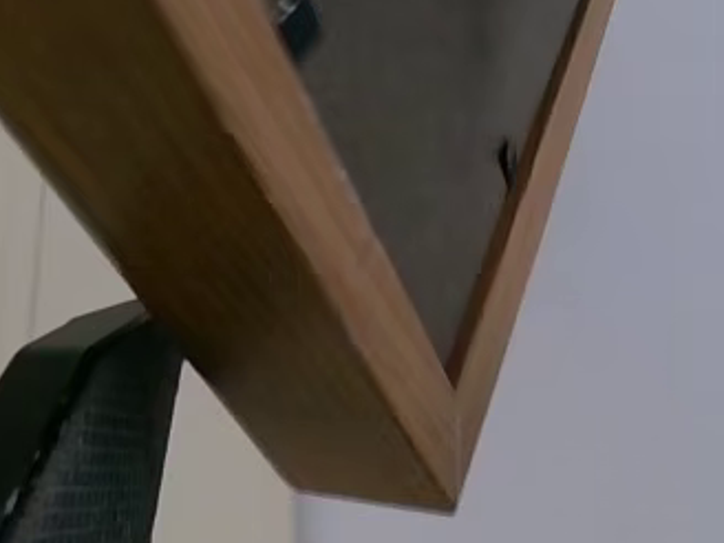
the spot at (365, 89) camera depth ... 10 centimeters.
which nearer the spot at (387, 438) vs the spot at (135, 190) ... The spot at (135, 190).
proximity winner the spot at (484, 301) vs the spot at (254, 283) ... The spot at (254, 283).
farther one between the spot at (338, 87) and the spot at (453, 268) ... The spot at (453, 268).
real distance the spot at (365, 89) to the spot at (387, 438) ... 4 centimeters.
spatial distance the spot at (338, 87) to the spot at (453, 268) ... 3 centimeters.
